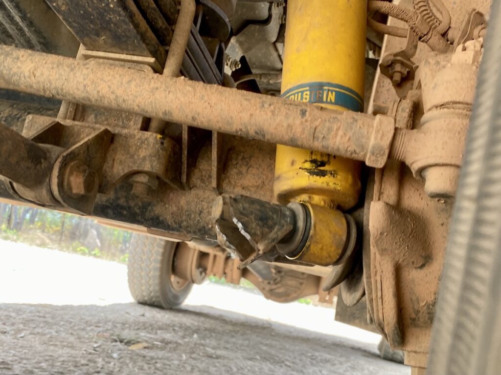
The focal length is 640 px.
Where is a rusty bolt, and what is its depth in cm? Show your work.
Location: (79, 179)
Opposite edges: (75, 161), (83, 195)
Size in the image = √((83 - 75)² + (195 - 161)²) = 35 px
Actual size ≈ 2.6 cm
Depth = focal length · actual size / size in the image = 640 · 2.6 / 35 = 47.5 cm
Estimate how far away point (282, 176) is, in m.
0.487
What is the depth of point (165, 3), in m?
0.523
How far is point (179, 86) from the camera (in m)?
0.445
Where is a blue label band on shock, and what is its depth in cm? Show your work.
Location: (326, 95)
Opposite edges: (285, 91), (362, 100)
Size in the image = √((362 - 285)² + (100 - 91)²) = 78 px
Actual size ≈ 5.9 cm
Depth = focal length · actual size / size in the image = 640 · 5.9 / 78 = 48.4 cm
